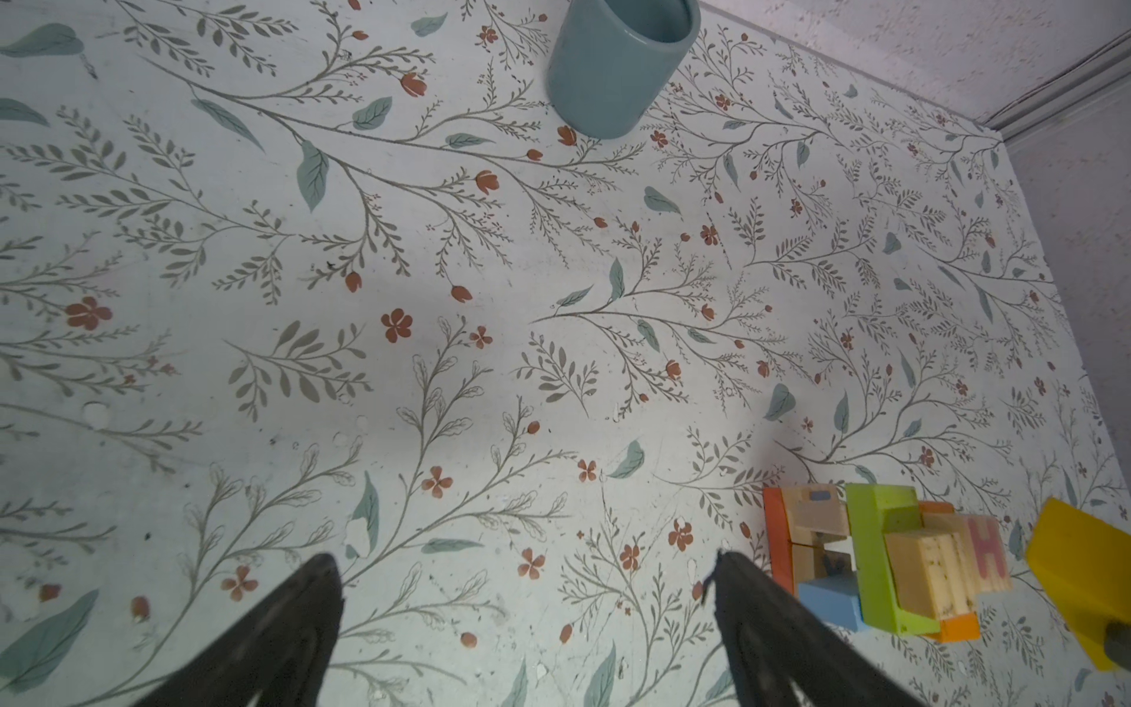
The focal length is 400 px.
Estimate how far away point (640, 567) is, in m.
0.22
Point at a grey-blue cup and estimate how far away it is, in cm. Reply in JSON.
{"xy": [622, 45], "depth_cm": 22.1}
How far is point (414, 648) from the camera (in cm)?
18.0
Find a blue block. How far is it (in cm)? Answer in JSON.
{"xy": [830, 595], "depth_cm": 19.9}
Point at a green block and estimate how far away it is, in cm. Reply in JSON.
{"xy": [881, 506], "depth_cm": 18.9}
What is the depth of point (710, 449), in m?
0.26
